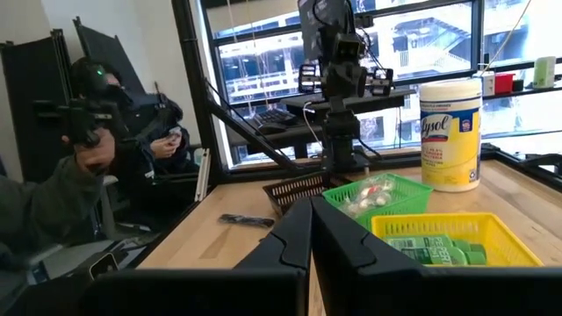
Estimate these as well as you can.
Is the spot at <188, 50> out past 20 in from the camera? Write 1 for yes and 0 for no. 1
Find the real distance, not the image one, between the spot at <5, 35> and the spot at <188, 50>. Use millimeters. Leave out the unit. 2818
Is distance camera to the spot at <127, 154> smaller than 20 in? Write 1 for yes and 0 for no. 0
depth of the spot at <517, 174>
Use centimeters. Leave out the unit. 60.2
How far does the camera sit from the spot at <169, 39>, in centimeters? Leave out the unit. 328.9
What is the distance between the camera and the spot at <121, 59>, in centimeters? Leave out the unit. 284.8
